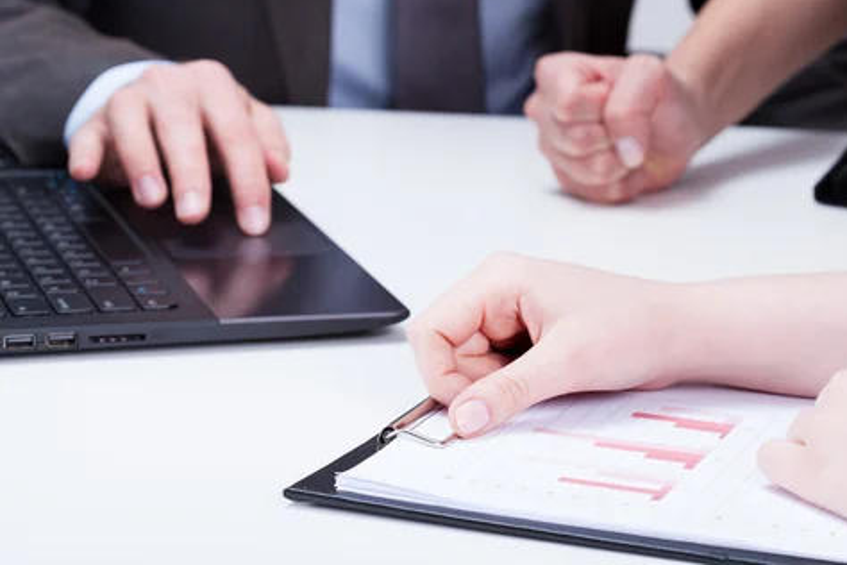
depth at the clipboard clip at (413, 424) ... 104.8 cm
